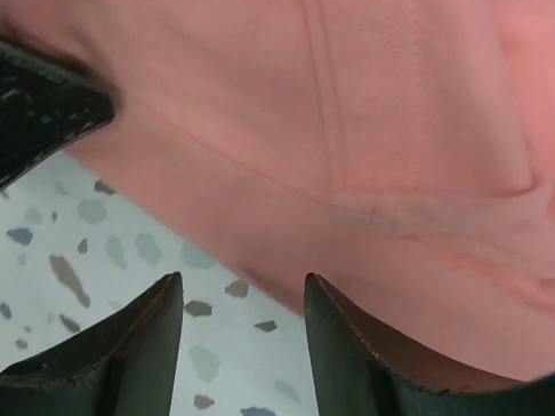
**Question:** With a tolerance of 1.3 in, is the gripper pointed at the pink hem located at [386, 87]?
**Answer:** No.

